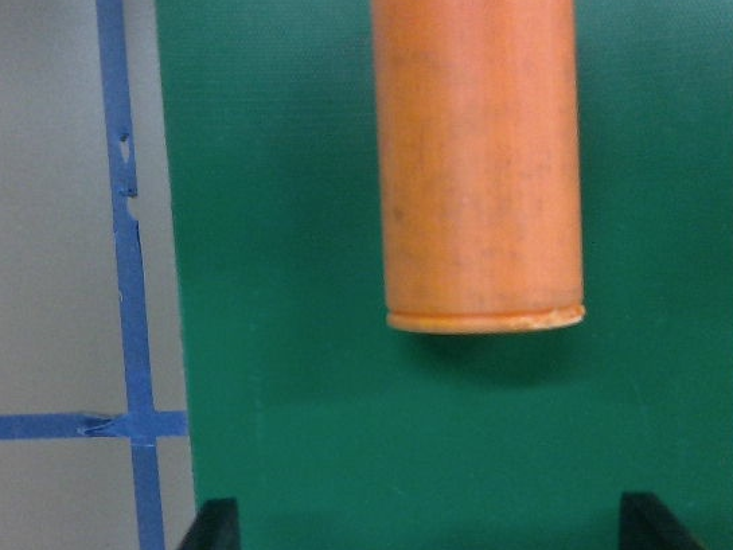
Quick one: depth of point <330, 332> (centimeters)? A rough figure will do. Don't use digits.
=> Seventeen centimetres.
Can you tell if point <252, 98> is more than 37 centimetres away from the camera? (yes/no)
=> No.
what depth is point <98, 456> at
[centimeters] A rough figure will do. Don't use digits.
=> Twenty-five centimetres.
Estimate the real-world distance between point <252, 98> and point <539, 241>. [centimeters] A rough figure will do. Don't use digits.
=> Eight centimetres.
